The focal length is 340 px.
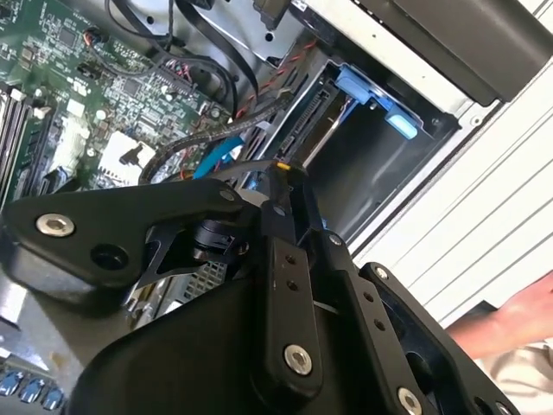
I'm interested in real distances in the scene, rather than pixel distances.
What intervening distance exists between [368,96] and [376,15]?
1.34 inches

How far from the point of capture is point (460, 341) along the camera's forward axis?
0.597 metres

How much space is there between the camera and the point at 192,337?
68 millimetres

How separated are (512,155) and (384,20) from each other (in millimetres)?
274

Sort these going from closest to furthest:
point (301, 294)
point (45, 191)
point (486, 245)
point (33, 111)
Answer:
point (301, 294)
point (33, 111)
point (45, 191)
point (486, 245)

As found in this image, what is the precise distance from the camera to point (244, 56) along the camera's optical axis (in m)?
0.210

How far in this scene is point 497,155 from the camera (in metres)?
0.332

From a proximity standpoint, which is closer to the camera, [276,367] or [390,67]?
[276,367]

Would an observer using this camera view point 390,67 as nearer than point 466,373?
No

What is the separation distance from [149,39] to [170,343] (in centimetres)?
27.6

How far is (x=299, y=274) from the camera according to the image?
8.9 cm

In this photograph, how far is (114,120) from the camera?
310 millimetres

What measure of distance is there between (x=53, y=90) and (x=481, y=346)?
2.326ft

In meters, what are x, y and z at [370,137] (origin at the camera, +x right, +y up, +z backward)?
(0.068, 0.049, -0.245)

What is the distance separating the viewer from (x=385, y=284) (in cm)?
11.0

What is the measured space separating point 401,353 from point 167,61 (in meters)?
0.280

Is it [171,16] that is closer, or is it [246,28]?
[246,28]

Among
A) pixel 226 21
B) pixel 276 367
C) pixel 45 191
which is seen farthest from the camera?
pixel 45 191

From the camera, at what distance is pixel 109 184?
0.342 metres

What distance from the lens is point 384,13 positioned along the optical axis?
0.132 meters

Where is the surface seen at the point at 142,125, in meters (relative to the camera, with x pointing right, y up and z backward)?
(-0.122, 0.073, -0.312)

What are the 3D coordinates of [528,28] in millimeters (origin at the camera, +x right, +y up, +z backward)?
(102, 72, -136)

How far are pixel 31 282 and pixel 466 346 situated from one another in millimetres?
690
